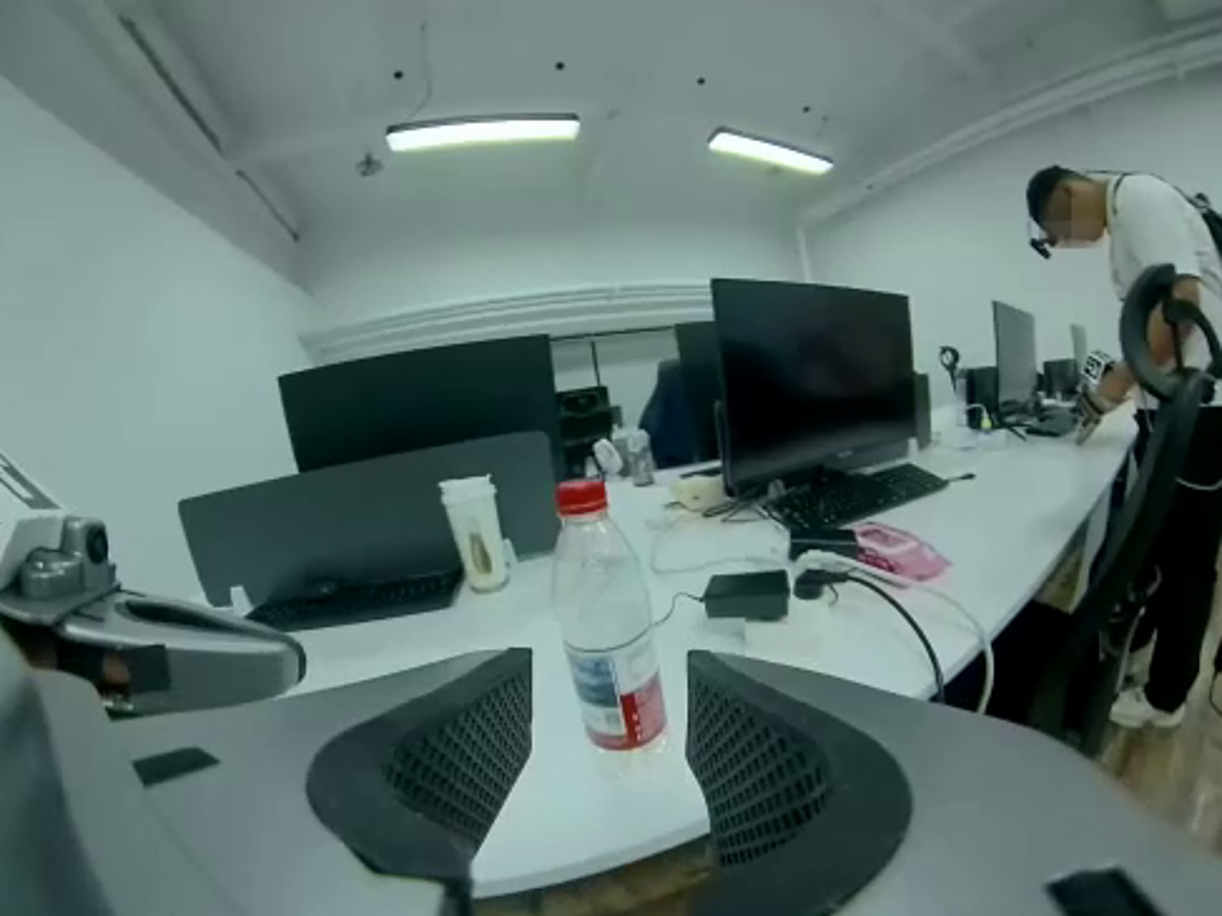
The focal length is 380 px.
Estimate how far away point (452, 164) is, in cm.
256.9
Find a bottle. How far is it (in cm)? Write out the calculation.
Position in the image: (605, 651)
Edges: (558, 622), (650, 607)
Size in pixels = √((650 - 558)² + (622 - 607)²) = 93 px
Real size ≈ 6.0 cm
Depth = focal length × real size / size in pixels = 380 × 6.0 / 93 = 24.5 cm
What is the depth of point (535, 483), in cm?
71.9
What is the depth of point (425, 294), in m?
2.835
